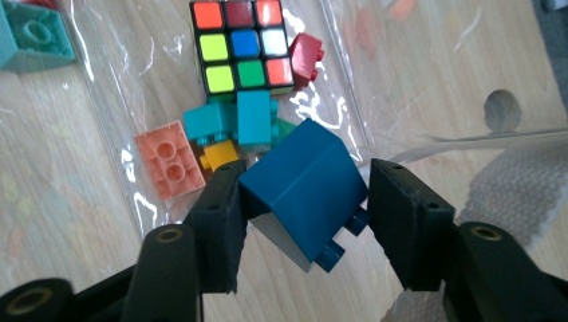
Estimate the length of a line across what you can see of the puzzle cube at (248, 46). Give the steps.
Physical size ≈ 5.2 cm
Edges: (199, 53), (285, 41)
Size in pixels = √((285 - 199)² + (53 - 41)²) = 87 px
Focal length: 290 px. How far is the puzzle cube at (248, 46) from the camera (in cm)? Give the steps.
Distance from the camera = focal length × physical size / size in pixels = 290 × 5.2 / 87 = 17.3 cm
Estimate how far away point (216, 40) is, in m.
0.168
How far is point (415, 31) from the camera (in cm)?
27.3
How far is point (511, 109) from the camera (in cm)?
30.2
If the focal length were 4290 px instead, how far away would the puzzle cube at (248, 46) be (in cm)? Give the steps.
Distance from the camera = focal length × physical size / size in pixels = 4290 × 5.2 / 87 = 256.4 cm
